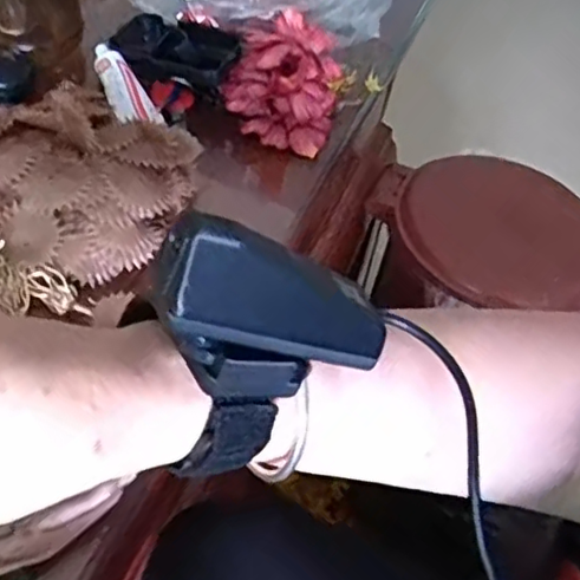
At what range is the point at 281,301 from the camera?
0.211 m

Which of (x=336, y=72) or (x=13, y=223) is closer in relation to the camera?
(x=13, y=223)

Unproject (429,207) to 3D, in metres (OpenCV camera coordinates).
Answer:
(0.156, -0.093, 0.834)

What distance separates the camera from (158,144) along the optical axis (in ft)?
1.720

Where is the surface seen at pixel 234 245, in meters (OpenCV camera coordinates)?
(-0.015, -0.012, 0.201)

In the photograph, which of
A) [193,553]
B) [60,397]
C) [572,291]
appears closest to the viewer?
[60,397]

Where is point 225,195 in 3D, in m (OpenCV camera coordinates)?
(-0.064, -0.094, 0.728)

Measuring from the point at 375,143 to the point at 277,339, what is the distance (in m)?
0.769

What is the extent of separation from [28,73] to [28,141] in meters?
0.092

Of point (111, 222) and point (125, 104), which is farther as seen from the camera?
point (125, 104)

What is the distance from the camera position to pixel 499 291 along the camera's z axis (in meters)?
0.807

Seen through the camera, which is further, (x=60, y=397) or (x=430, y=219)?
(x=430, y=219)

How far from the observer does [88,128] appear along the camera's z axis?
47.6 cm

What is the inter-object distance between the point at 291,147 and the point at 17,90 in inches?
8.41

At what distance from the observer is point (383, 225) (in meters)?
0.943

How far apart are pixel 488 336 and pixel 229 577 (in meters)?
0.223

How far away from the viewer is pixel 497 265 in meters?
0.811

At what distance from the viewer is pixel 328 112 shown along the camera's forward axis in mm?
609

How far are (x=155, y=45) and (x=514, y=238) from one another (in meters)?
0.448

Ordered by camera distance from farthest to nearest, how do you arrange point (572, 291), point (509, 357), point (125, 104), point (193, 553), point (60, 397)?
1. point (572, 291)
2. point (125, 104)
3. point (193, 553)
4. point (509, 357)
5. point (60, 397)

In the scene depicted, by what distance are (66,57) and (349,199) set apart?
0.369 metres

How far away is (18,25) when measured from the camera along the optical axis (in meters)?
0.567

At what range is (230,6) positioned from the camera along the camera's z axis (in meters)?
0.598
